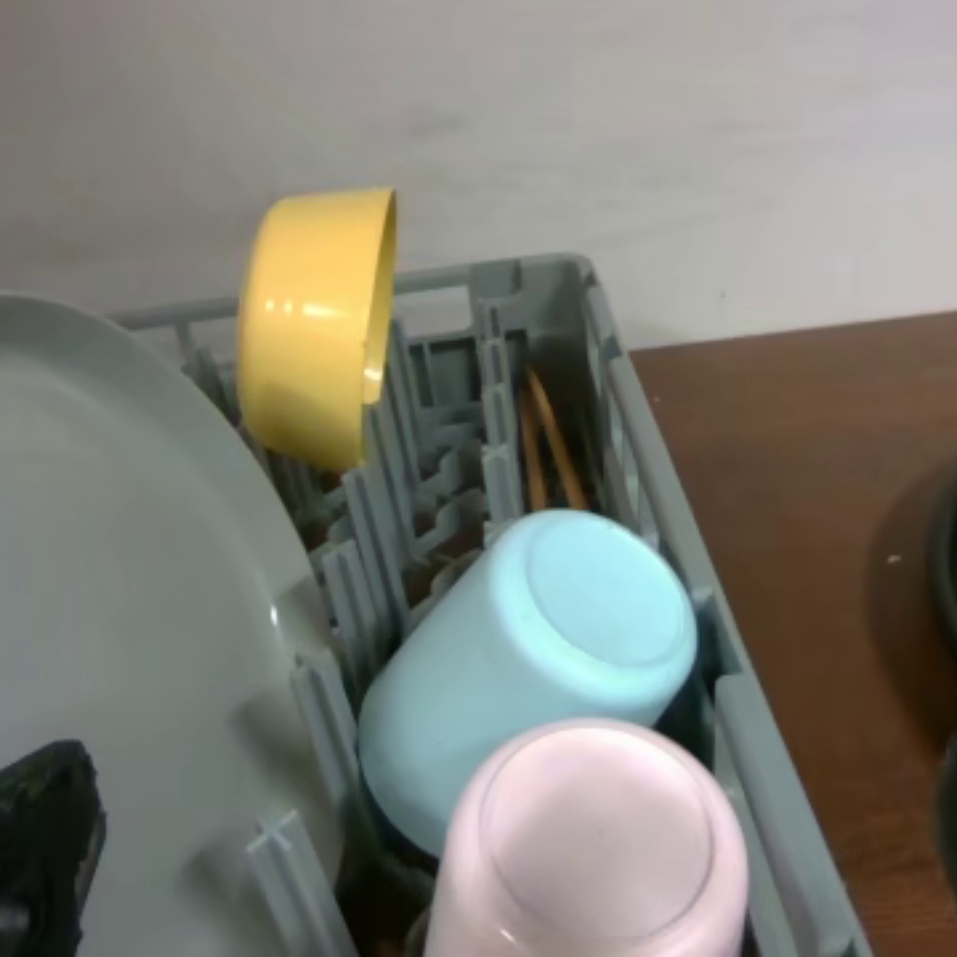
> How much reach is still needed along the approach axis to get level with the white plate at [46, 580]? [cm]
The white plate at [46, 580] is 11.5 cm ahead.
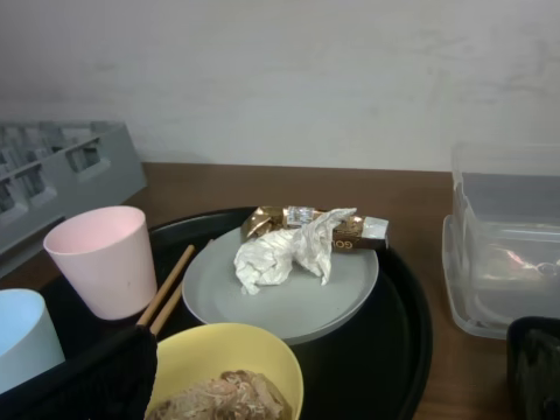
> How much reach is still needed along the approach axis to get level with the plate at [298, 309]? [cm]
The plate at [298, 309] is 20.1 cm ahead.
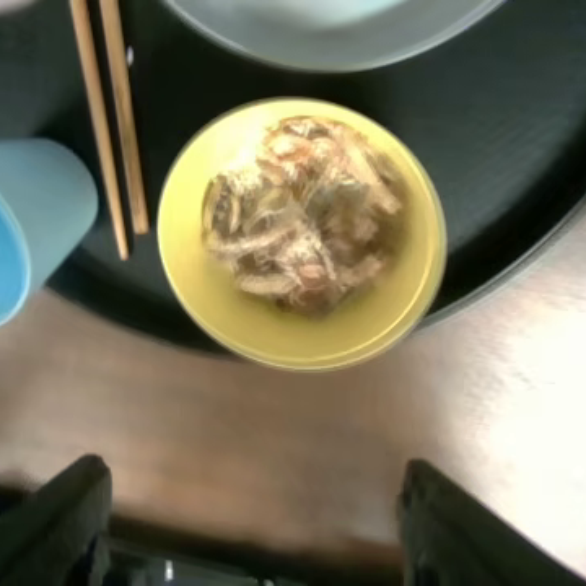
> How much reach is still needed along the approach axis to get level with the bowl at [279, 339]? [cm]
The bowl at [279, 339] is 14.7 cm ahead.
